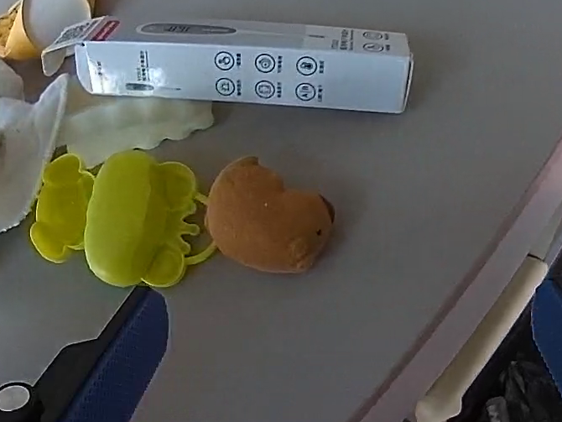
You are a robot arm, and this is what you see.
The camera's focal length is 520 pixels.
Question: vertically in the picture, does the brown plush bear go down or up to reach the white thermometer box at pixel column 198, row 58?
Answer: up

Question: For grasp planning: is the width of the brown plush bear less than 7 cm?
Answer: Yep.

